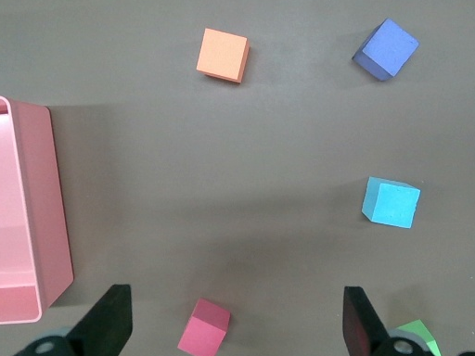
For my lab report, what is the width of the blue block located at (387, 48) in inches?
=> 2.4 inches
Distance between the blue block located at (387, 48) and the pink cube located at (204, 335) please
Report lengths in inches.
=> 19.6 inches
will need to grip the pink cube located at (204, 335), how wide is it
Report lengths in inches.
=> 2.3 inches
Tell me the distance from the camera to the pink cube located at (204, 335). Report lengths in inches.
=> 21.4 inches
